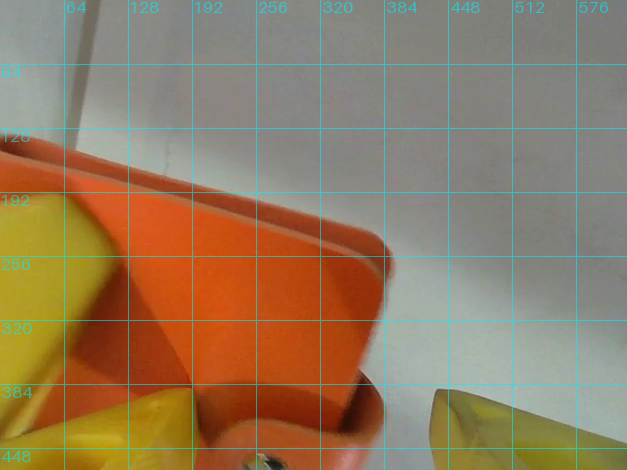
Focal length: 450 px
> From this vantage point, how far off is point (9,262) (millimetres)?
Approximately 68 millimetres.
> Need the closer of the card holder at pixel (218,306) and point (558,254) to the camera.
Closer: the card holder at pixel (218,306)
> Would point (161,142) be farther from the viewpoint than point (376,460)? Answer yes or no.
Yes
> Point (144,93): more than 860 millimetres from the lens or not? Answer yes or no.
No
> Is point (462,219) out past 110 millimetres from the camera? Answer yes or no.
Yes
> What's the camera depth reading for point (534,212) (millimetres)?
Estimated at 232 millimetres.
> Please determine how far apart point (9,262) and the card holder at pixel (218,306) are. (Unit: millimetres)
approx 33 millimetres
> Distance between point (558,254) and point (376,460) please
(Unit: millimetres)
Close to 169 millimetres.
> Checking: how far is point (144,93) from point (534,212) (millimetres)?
Somewhere around 390 millimetres.
